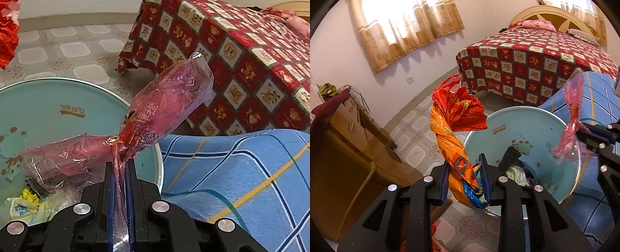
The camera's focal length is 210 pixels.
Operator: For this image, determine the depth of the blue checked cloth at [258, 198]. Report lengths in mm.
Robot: About 209 mm.
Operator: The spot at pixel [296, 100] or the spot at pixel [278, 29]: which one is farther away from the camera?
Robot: The spot at pixel [278, 29].
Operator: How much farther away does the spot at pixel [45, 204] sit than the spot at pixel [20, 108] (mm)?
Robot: About 46 mm.
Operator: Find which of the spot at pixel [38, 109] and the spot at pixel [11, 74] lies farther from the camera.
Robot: The spot at pixel [11, 74].
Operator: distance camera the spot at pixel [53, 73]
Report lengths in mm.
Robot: About 1110 mm.
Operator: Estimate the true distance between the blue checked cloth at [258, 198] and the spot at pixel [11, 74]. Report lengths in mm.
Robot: About 1284 mm.
